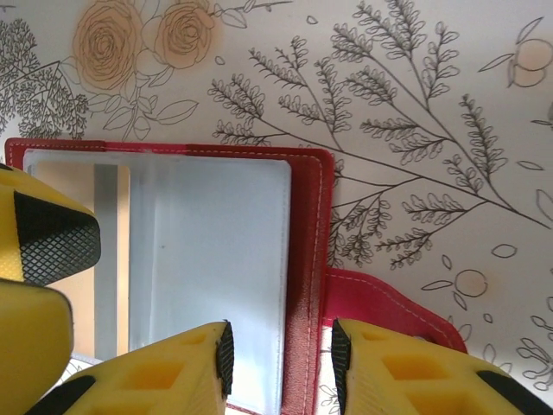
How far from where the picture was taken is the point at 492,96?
100 mm

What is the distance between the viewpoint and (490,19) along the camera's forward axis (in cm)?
9.9

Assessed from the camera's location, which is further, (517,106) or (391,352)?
(517,106)

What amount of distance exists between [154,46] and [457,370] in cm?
15.1

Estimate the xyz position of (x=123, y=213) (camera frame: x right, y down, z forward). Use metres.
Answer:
(-0.064, 0.003, 0.138)

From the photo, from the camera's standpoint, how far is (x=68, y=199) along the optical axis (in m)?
0.100

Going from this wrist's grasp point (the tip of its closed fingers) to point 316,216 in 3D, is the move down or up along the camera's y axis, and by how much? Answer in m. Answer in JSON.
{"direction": "up", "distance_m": 0.032}

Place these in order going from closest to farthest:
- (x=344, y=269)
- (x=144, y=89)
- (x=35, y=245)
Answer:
(x=35, y=245)
(x=344, y=269)
(x=144, y=89)

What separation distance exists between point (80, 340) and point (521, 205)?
0.182m

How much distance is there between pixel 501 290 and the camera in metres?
0.103

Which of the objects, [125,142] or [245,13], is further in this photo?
[125,142]

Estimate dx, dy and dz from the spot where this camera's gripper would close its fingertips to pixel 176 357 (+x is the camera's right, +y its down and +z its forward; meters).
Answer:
(-0.023, -0.004, -0.023)

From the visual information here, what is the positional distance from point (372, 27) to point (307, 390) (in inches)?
5.14

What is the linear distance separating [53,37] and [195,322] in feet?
0.489

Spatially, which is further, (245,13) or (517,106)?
(245,13)

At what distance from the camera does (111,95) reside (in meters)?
0.150

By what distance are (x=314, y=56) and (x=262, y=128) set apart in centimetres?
3.1

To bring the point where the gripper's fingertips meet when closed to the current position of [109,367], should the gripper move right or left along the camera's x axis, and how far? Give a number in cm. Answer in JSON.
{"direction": "left", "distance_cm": 3.4}

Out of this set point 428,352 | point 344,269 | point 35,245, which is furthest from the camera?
point 344,269

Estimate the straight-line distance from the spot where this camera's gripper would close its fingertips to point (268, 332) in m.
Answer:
0.033

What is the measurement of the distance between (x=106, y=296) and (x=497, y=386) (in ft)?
0.469

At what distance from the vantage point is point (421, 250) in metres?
0.110

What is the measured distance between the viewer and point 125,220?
138 mm

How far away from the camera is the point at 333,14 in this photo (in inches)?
4.51

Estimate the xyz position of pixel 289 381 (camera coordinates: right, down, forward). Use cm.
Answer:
(0.4, 6.6, 12.8)

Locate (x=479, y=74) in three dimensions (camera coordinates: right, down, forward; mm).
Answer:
(61, -40, 101)

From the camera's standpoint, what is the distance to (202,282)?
0.129 meters
